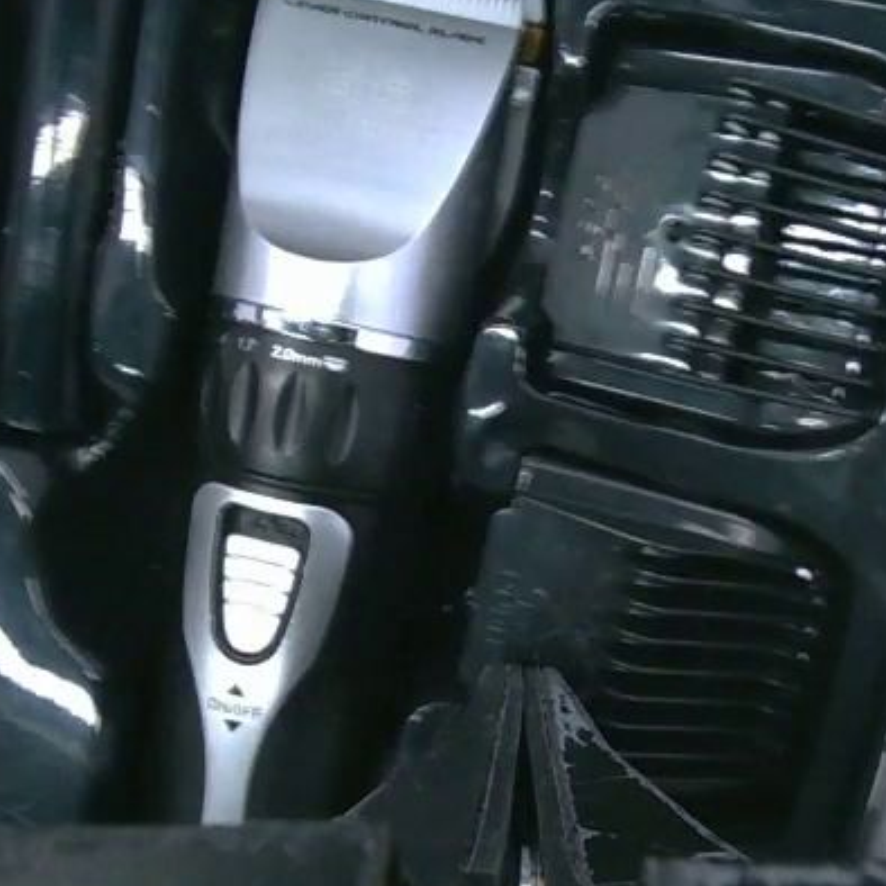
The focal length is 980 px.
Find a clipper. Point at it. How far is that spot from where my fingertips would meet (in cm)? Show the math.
Where the fingertips would meet: at (527, 702), depth: about 14.8 cm
Clipper: at (392, 77), depth: about 14.0 cm
Forward = object depth - fingertip depth = 14.0 - 14.8 = -0.8 cm
Right of the fingertips: about -1.9 cm
Down from the fingertips: about -9.1 cm
Distance = sqrt(forward^2 + right^2 + down^2) = sqrt((-0.8)^2 + (-1.9)^2 + (-9.1)^2) = 9.3 cm
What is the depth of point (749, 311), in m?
0.14
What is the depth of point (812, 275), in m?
0.14
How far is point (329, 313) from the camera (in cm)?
14.2
